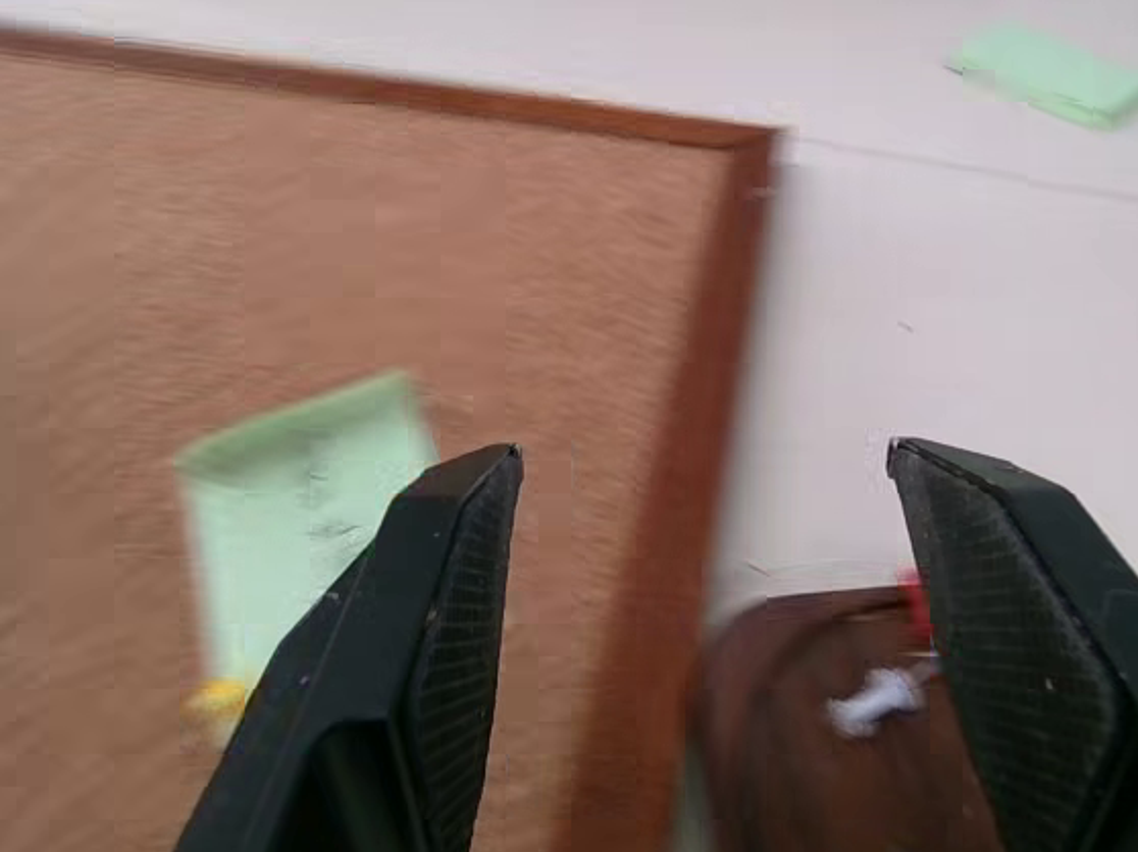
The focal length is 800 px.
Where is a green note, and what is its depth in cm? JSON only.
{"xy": [1032, 68], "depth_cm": 34.9}
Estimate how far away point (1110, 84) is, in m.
0.34
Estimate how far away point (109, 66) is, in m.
0.30
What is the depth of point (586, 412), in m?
0.19
